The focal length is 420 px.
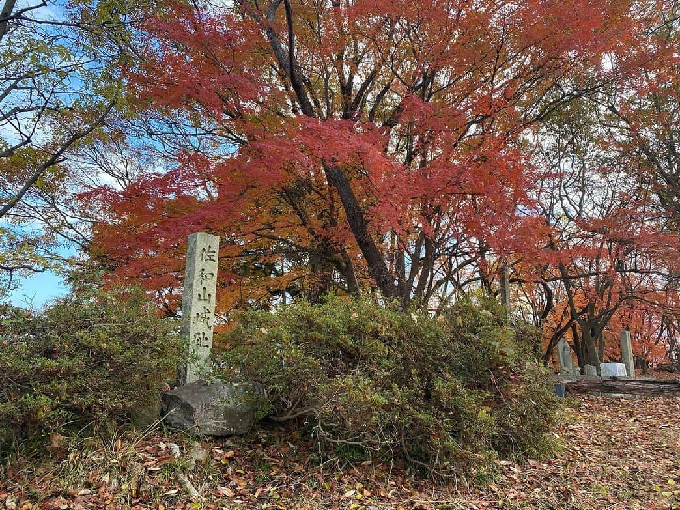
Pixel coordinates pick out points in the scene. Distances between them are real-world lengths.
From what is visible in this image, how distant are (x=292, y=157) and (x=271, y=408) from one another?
3690 millimetres

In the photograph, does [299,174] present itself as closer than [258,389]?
No

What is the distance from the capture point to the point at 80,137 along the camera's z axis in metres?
6.37

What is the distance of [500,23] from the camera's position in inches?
276

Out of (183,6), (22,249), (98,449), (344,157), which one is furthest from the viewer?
(22,249)

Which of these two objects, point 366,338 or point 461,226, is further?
point 461,226

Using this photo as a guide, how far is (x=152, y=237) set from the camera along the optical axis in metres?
6.70

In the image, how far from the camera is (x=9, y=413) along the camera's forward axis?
3012 millimetres

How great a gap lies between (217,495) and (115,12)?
6186 millimetres

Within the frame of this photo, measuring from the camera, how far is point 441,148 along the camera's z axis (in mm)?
7431

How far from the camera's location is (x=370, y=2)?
736 cm

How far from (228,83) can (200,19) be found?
1.43 meters

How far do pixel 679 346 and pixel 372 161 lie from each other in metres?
25.8

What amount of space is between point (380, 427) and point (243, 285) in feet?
21.2

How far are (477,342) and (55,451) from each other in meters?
3.76

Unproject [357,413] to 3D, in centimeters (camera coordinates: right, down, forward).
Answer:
(16, 139, 370)

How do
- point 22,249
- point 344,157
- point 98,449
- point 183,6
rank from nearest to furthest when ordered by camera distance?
point 98,449 → point 344,157 → point 183,6 → point 22,249

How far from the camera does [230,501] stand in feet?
10.6

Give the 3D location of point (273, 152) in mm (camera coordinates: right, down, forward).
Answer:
(-1030, -1591, 6459)

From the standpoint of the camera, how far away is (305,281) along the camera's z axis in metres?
10.1

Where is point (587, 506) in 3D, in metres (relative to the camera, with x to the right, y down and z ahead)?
(2.15, 2.18, 3.63)

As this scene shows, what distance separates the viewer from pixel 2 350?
10.6 ft

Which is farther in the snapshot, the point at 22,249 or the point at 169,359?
the point at 22,249
